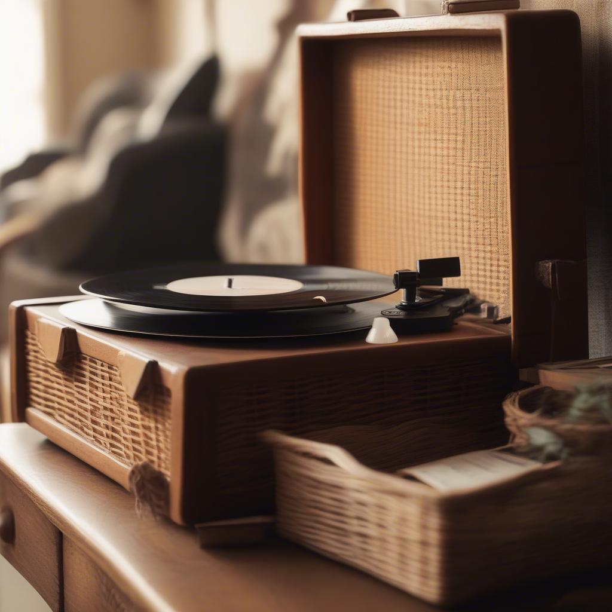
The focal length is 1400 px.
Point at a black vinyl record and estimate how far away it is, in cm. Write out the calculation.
Pixel: (221, 321)
Edge pixels: (61, 313), (378, 315)
Apparent size = √((378 - 61)² + (315 - 313)²) = 317 px
Real size ≈ 28.9 cm
Distance = focal length × real size / apparent size = 1400 × 28.9 / 317 = 127.6 cm
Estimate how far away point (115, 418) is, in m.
1.263
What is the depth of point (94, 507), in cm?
124.2
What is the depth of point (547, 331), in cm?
128.7
